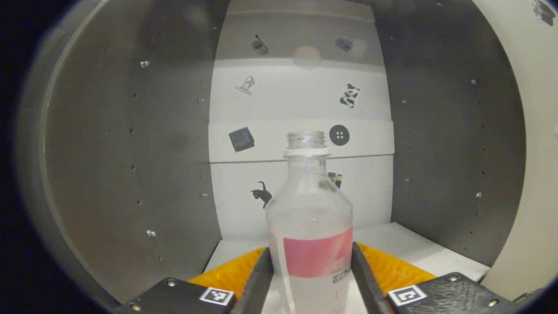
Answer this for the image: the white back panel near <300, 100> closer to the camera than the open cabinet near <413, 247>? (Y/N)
N.
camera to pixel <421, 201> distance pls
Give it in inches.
I'd estimate 10.9 in.
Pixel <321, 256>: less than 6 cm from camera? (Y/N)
N.
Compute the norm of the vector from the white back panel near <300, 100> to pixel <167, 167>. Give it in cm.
My estimate is 26.6 cm.
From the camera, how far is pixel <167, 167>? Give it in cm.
Around 19.6 cm.
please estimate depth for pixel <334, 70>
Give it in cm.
It's 35.9 cm away.
